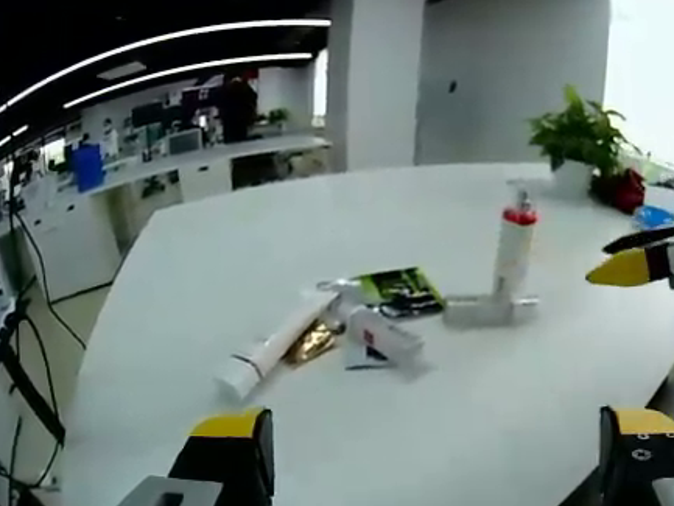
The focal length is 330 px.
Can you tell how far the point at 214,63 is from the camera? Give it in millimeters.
~4664 mm
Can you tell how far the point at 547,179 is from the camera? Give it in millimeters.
~1127 mm
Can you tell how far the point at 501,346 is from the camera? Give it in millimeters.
~322 mm
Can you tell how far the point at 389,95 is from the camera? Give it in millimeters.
~2739 mm
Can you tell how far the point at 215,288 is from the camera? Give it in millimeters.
~502 mm
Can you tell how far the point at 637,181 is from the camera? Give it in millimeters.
~721 mm
